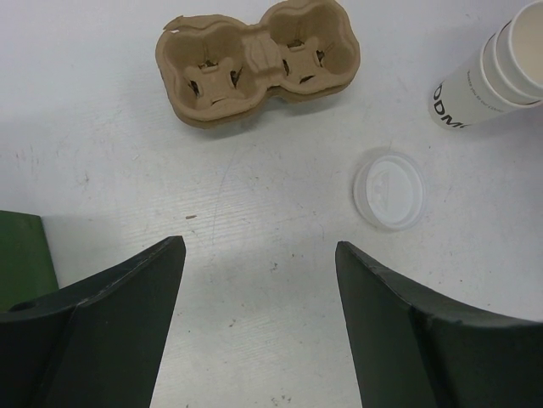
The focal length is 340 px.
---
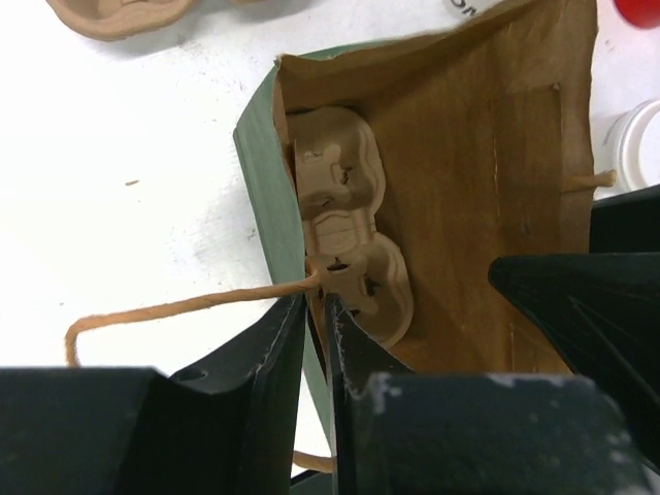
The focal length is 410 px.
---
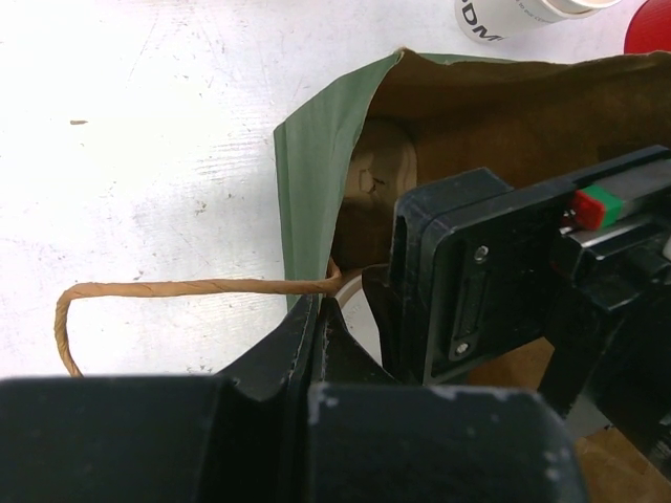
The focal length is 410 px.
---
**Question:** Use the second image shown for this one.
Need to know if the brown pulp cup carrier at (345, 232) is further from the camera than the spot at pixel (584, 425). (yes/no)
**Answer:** Yes.

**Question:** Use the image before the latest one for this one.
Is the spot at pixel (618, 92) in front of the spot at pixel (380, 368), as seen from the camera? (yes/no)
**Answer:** No.

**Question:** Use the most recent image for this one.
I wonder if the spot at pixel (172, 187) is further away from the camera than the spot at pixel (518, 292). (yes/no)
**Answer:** Yes.

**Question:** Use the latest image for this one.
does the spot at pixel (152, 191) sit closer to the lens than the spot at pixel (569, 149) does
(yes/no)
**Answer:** No.

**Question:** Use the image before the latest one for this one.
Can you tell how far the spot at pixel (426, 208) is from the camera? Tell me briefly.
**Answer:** 0.284 m.

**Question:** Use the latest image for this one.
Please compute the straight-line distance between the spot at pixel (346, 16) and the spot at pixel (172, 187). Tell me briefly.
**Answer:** Close to 0.211 m.

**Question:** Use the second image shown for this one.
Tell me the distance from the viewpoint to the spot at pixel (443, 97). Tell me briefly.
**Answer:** 0.230 m, roughly.

